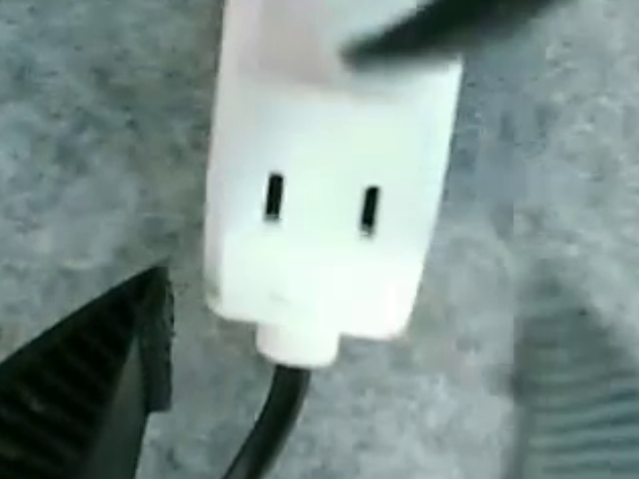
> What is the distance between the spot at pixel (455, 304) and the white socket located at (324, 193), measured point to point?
~0.043 meters.
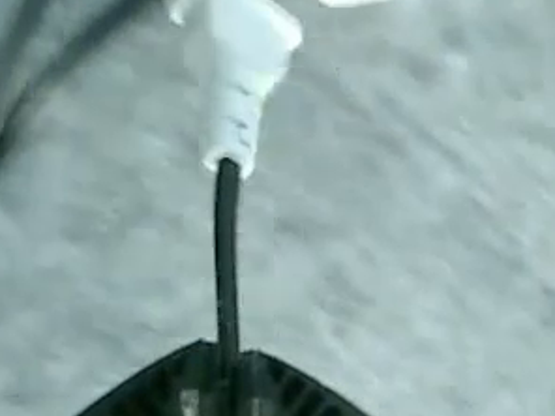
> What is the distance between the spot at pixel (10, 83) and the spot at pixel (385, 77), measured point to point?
~0.089 meters.
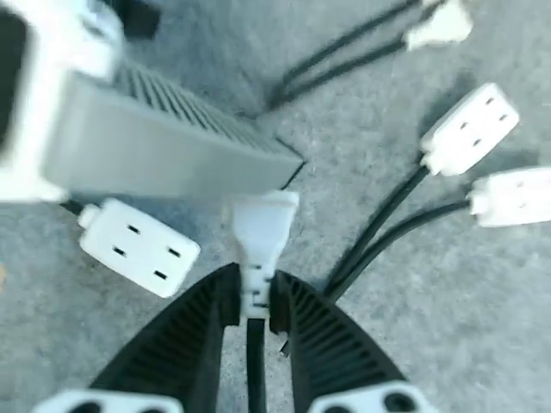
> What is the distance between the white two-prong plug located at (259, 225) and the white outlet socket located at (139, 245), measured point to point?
~0.089 meters.
